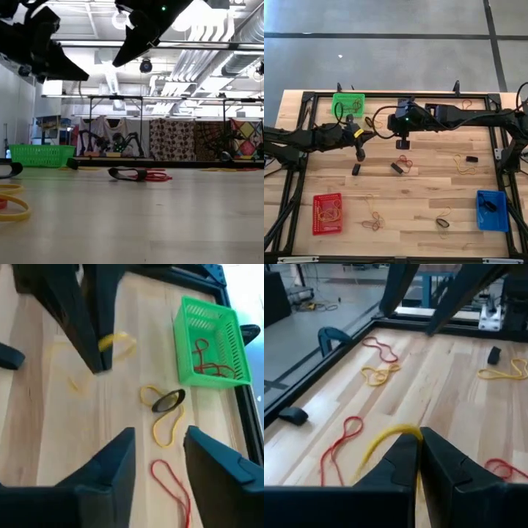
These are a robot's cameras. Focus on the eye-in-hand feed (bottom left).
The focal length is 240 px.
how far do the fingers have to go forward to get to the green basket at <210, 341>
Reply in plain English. Ignoring sideways offset, the green basket at <210, 341> is ahead of the fingertips along the tool axis by 36.7 centimeters.
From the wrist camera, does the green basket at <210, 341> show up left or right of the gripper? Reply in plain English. For alignment with the green basket at <210, 341>, the direction of travel is right.
